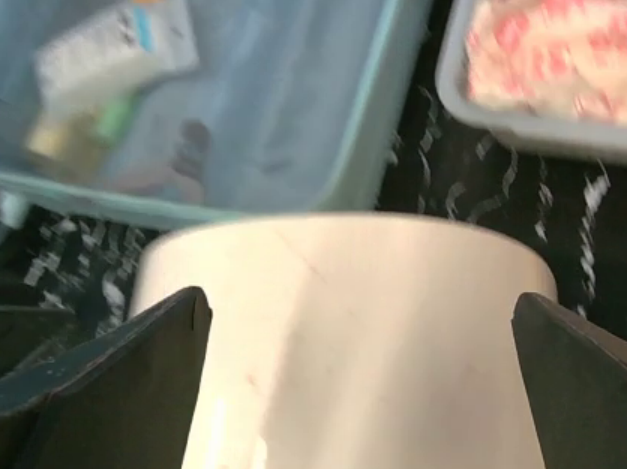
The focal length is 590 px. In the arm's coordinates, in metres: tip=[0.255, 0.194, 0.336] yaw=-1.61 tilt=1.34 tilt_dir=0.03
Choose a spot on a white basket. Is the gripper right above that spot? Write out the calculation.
White basket: pixel (524, 131)
Where the gripper would land: (415, 373)
Gap right in the image: about 0.058 m
Gap up in the image: about 0.182 m
Image right, in the arm's axes = (cos(yaw), sin(yaw)) = (cos(-1.61), sin(-1.61)) = (-0.039, -0.999)
Image up, in the arm's axes = (-sin(yaw), cos(yaw)) = (0.999, -0.039)
Move = gap right * image right + gap up * image up = 0.058 * (-0.039, -0.999) + 0.182 * (0.999, -0.039) = (0.180, -0.065) m
Goal = tip + move = (0.255, 0.194) + (0.180, -0.065) = (0.435, 0.129) m
Distance to move = sqrt(0.180^2 + (-0.065)^2) = 0.191 m
Lined up (within 0.02 m)? 0.191 >= 0.02, so no
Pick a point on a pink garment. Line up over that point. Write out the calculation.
Pink garment: pixel (600, 33)
Where the gripper would land: (415, 373)
Gap right in the image: about 0.115 m
Gap up in the image: about 0.238 m
Image right, in the arm's axes = (cos(yaw), sin(yaw)) = (cos(-1.61), sin(-1.61)) = (-0.039, -0.999)
Image up, in the arm's axes = (-sin(yaw), cos(yaw)) = (0.999, -0.039)
Move = gap right * image right + gap up * image up = 0.115 * (-0.039, -0.999) + 0.238 * (0.999, -0.039) = (0.233, -0.124) m
Goal = tip + move = (0.255, 0.194) + (0.233, -0.124) = (0.488, 0.070) m
Distance to move = sqrt(0.233^2 + (-0.124)^2) = 0.264 m
Lined up to begin with (within 0.02 m)? 0.264 >= 0.02, so no
